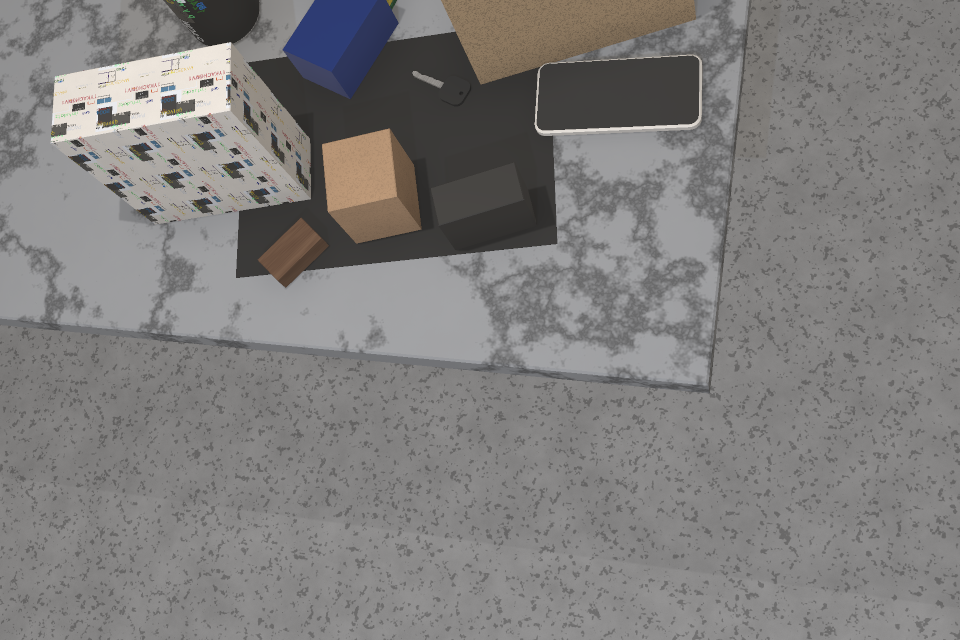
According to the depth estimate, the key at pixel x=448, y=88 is 42.1 inches from the camera.
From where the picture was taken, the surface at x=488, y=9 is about 37.9 inches away.
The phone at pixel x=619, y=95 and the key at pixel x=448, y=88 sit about 6.2 inches from each other.
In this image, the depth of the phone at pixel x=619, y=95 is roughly 40.2 inches.
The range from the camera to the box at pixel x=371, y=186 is 38.4 inches.
